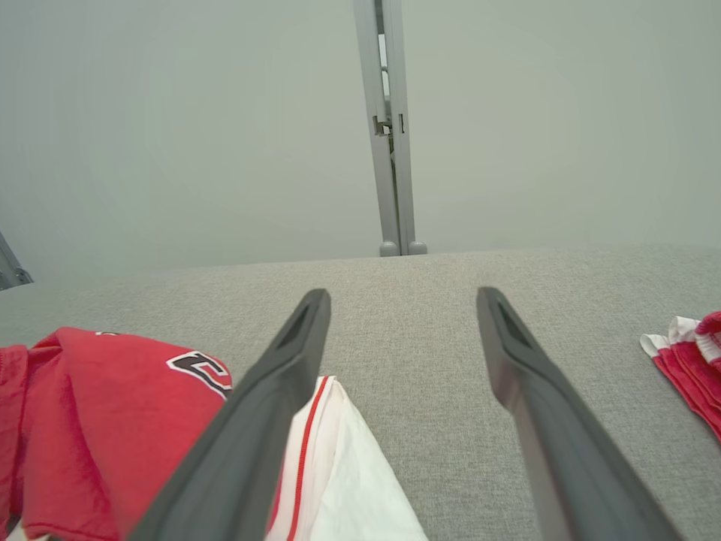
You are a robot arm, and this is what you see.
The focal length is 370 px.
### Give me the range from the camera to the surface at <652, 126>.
Estimated at 0.637 m.

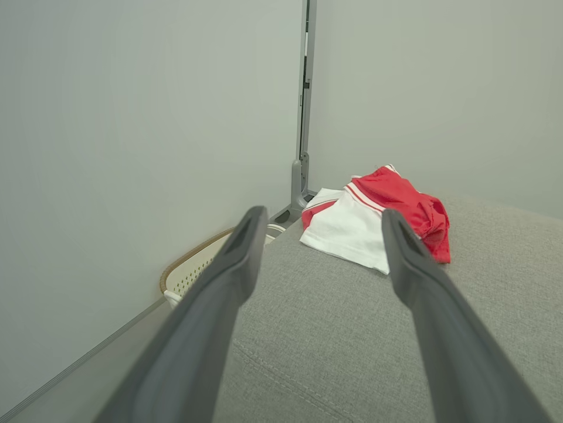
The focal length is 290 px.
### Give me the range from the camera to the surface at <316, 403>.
Estimated at 0.246 m.

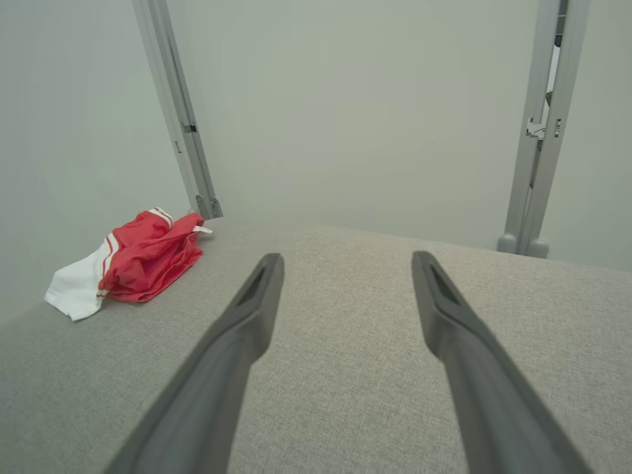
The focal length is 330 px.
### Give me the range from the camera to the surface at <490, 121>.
Estimated at 0.667 m.

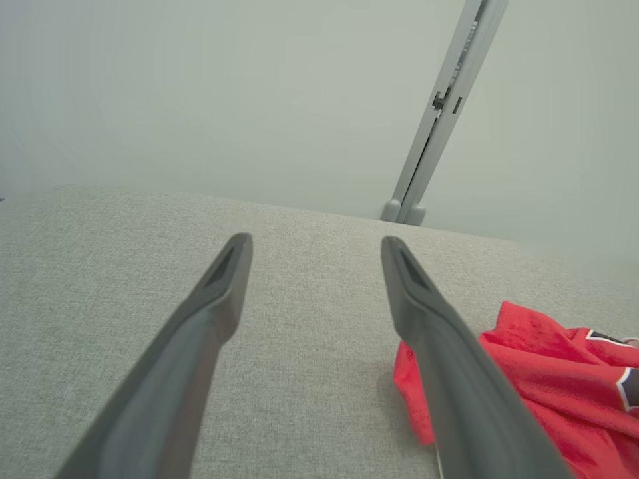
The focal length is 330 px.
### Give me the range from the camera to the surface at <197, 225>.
Estimated at 0.350 m.

